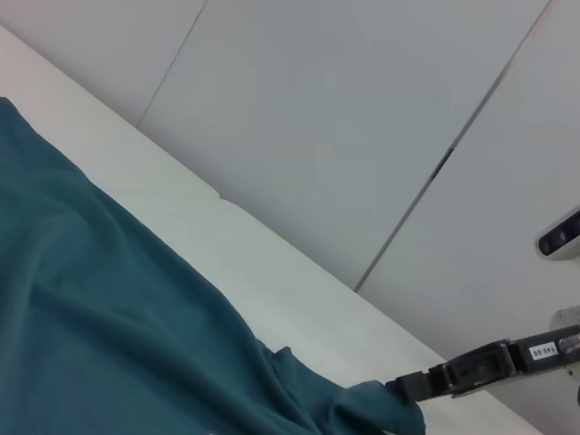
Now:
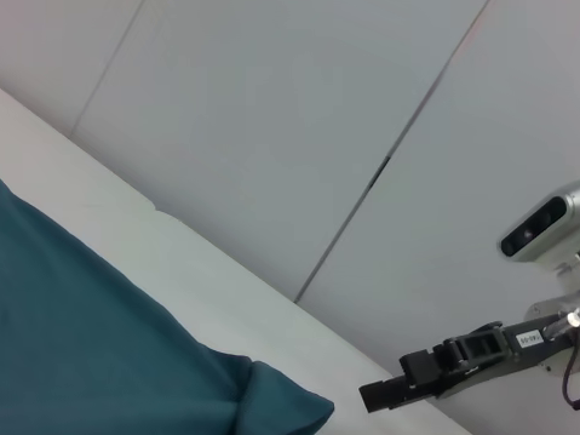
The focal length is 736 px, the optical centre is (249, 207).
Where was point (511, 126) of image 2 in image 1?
[576, 121]
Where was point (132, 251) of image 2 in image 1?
[198, 238]
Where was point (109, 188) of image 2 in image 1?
[175, 177]
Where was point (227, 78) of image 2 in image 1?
[290, 71]
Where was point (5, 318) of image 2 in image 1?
[88, 295]
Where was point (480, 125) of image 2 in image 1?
[544, 119]
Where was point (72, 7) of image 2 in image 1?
[141, 2]
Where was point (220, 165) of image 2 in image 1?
[282, 156]
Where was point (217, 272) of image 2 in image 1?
[278, 260]
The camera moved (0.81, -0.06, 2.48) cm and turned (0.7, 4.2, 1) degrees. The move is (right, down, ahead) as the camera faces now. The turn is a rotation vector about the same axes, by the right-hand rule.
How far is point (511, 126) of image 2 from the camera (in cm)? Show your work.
In image 1: (576, 121)
Lens distortion: small
Corrected for the turn = (576, 121) rotated by (-0.7, -4.2, -1) degrees = (512, 127)
Disparity in x = 512 − 511 = 1 px, too small to triangulate
Estimated depth ≈ 81.5 cm
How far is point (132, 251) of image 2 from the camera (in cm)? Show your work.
In image 1: (198, 238)
Lens distortion: small
Corrected for the turn = (198, 238) rotated by (-0.7, -4.2, -1) degrees = (144, 249)
Disparity in x = 144 − 132 = 12 px
Pixels from centre = 144 − 249 = -105 px
Depth = (focal length × move right − pixels from centre × move ahead) / disparity = (736 × 0.81 − (-105) × 2.48) / 12 = (596.16 − (-260.4)) / 12 = 856.56 / 12 = 71.4 cm
